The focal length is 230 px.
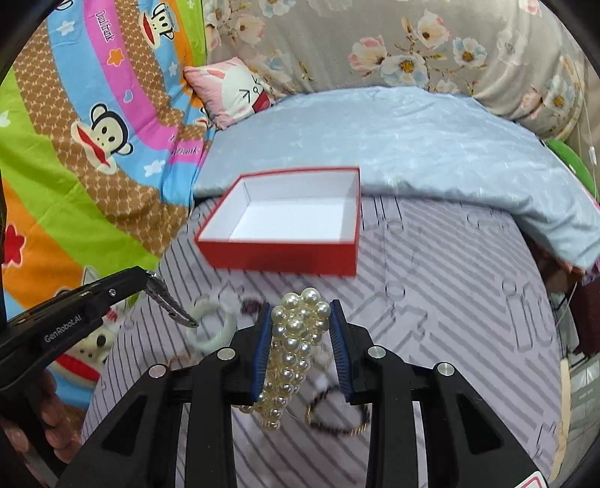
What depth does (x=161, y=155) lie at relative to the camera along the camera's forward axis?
20.24 inches

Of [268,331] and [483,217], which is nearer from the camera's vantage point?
[268,331]

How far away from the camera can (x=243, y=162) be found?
531mm

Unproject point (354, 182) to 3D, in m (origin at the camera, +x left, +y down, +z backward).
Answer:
(-0.092, -0.121, -0.383)

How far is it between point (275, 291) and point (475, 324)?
261 mm

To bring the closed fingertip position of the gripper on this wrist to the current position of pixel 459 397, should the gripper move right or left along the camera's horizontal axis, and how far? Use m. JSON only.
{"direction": "right", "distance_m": 0.050}

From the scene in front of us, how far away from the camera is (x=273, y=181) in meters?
0.421

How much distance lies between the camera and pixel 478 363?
0.177 metres

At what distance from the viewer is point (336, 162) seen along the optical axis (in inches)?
17.58

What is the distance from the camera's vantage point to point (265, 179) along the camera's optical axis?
423mm

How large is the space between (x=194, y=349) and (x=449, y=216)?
1.437ft

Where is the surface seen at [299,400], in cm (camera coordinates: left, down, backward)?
(0.2, 15.2, -20.5)

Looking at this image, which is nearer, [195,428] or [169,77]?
[195,428]

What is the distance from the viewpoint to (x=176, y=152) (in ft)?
1.892

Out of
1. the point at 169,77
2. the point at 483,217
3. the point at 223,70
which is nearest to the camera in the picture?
the point at 483,217

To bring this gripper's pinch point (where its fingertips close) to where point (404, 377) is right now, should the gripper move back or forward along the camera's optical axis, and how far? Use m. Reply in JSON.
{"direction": "back", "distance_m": 0.067}

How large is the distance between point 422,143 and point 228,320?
1.822 ft

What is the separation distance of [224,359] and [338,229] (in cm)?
30.9

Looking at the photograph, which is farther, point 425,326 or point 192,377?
point 425,326

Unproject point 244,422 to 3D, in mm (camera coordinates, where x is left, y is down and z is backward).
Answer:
(61, 181, -194)

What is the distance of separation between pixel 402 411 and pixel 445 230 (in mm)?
339

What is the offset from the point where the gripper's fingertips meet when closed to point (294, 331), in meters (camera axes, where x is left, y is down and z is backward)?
(0.004, 0.001, 0.022)

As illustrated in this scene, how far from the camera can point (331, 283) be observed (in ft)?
0.965

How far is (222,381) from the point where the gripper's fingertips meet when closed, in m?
0.071

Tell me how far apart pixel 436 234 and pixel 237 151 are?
54.2cm

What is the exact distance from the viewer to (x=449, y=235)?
0.304 meters

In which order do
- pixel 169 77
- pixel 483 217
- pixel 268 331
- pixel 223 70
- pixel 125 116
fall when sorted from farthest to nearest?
pixel 223 70
pixel 169 77
pixel 125 116
pixel 483 217
pixel 268 331
